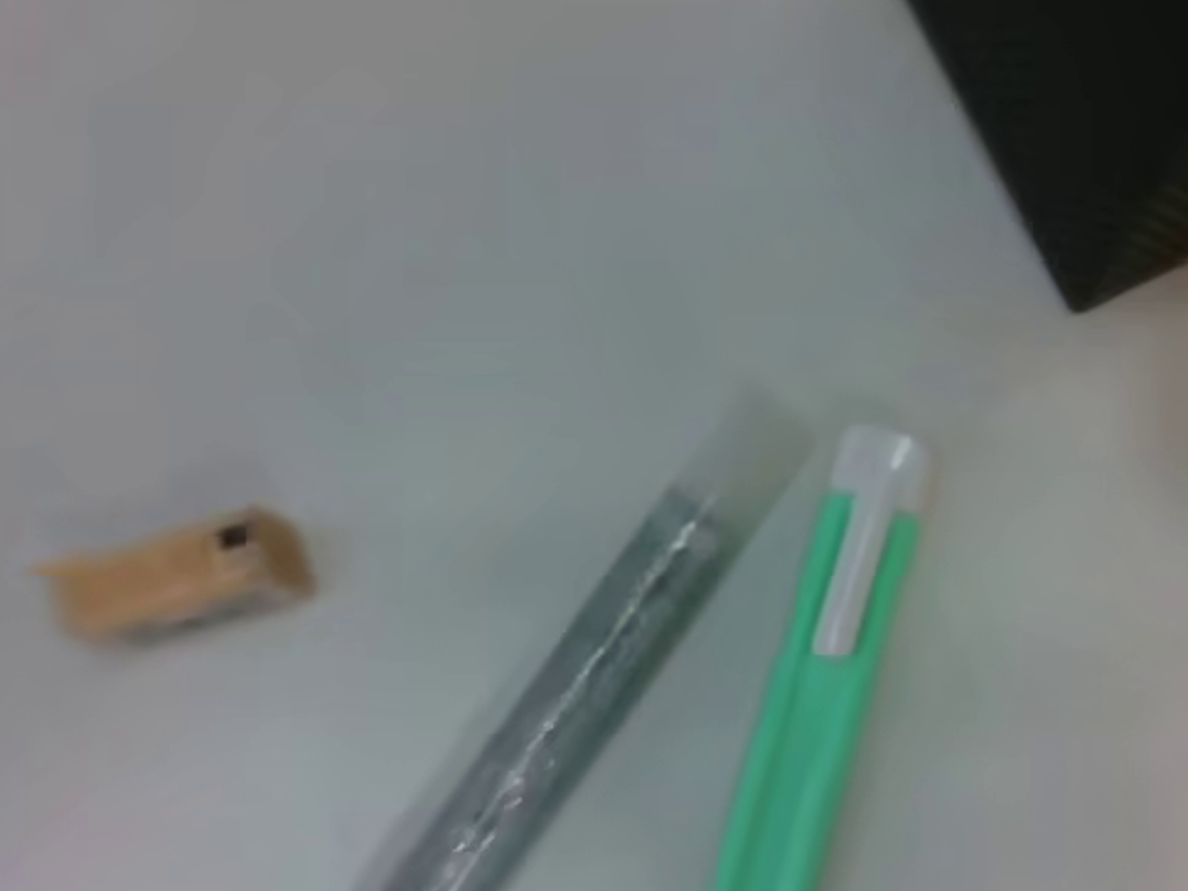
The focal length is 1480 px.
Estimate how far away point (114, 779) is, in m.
0.237
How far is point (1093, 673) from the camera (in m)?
0.234
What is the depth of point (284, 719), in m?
0.237
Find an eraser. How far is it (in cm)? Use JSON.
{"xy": [180, 574], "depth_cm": 22.0}
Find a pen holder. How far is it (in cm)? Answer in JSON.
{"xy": [1162, 72], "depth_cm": 17.5}
